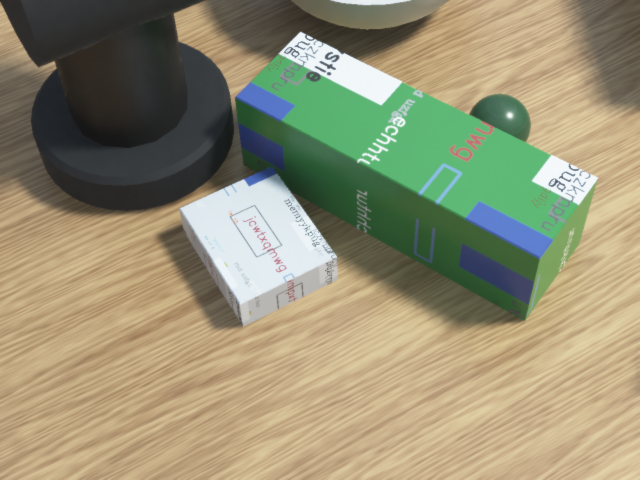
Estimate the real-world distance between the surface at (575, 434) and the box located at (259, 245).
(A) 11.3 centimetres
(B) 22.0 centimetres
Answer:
B
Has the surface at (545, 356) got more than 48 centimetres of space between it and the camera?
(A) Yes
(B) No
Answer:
A
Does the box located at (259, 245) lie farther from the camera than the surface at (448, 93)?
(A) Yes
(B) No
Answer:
B
